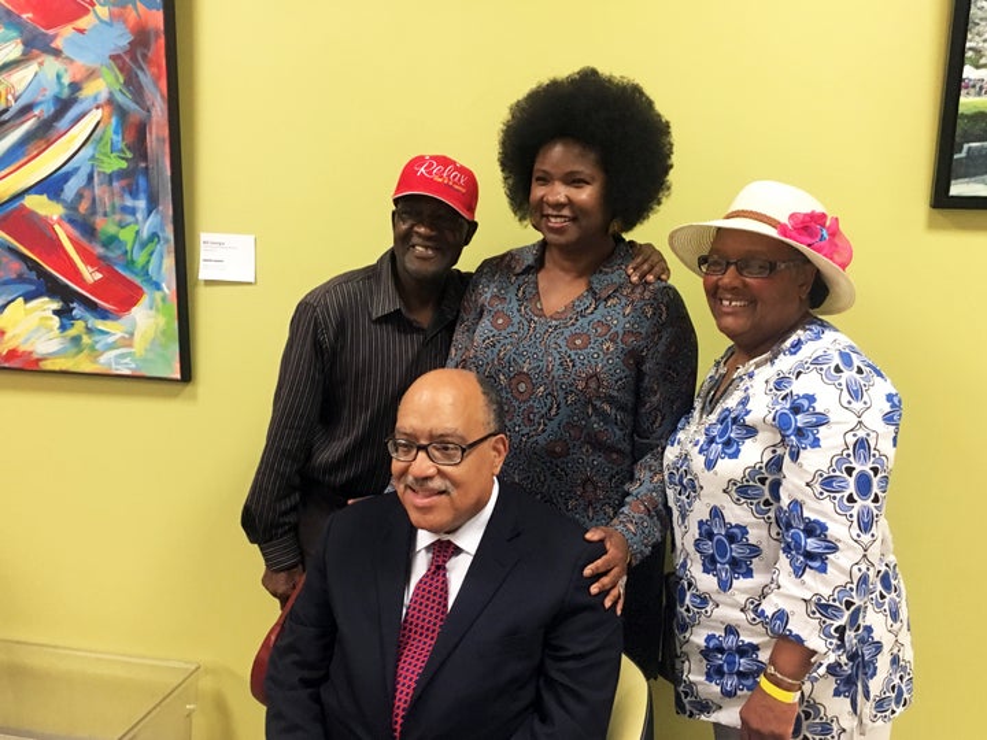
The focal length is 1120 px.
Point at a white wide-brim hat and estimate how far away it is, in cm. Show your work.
Pixel: (782, 226)
Edge pixels: (673, 229), (851, 255)
Span in pixels = √((851 − 673)² + (255 − 229)²) = 180 px
Actual span ≈ 30.1 cm
Distance = focal length × actual span / span in pixels = 1120 × 30.1 / 180 = 187.3 cm
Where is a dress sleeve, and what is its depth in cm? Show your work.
Pixel: (830, 495)
Edge pixels: (816, 651), (843, 347)
Span in pixels = √((843 − 816)² + (651 − 347)²) = 305 px
Actual span ≈ 47.8 cm
Distance = focal length × actual span / span in pixels = 1120 × 47.8 / 305 = 175.5 cm
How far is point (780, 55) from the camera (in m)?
2.335
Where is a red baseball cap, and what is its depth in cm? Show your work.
Pixel: (440, 182)
Edge pixels: (402, 170), (479, 196)
Span in pixels = √((479 − 402)² + (196 − 170)²) = 81 px
Actual span ≈ 15.6 cm
Distance = focal length × actual span / span in pixels = 1120 × 15.6 / 81 = 215.7 cm
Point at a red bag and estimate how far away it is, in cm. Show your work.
Pixel: (267, 647)
Edge pixels: (254, 698), (303, 573)
Span in pixels = √((303 − 254)² + (698 − 573)²) = 134 px
Actual span ≈ 26.1 cm
Distance = focal length × actual span / span in pixels = 1120 × 26.1 / 134 = 218.1 cm
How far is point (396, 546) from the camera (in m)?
1.921
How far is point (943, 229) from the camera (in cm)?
232.5
